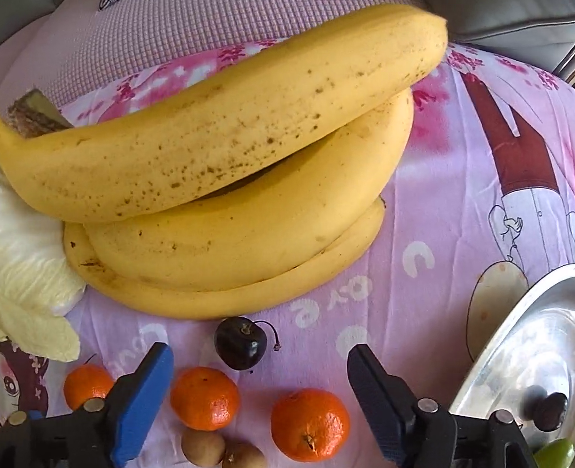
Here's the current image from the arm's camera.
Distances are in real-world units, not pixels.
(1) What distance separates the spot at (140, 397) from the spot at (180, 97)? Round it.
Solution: about 4 in
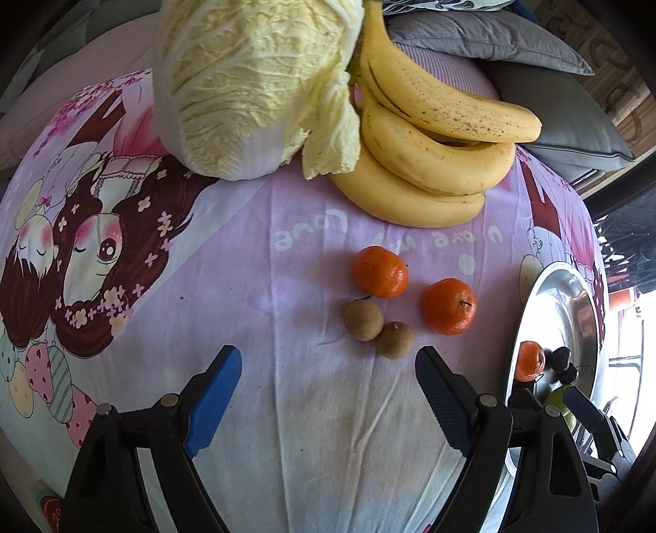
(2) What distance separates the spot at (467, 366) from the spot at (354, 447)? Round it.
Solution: about 5 in
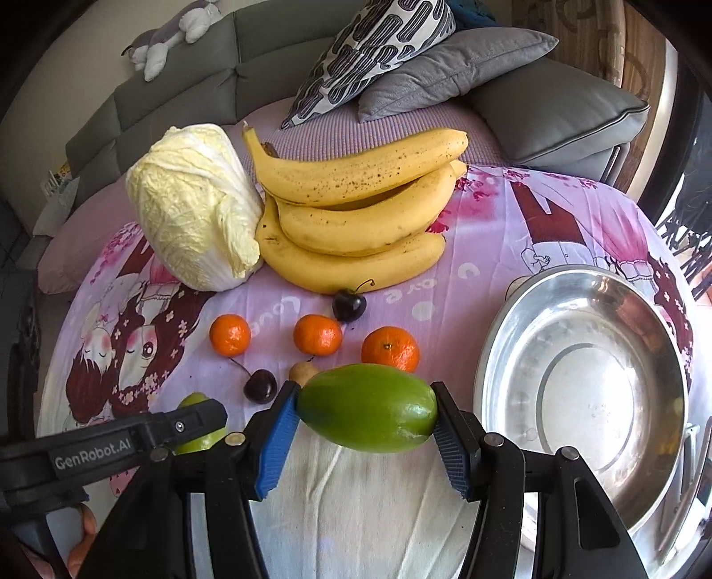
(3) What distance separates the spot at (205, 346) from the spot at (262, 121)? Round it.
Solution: about 27 in
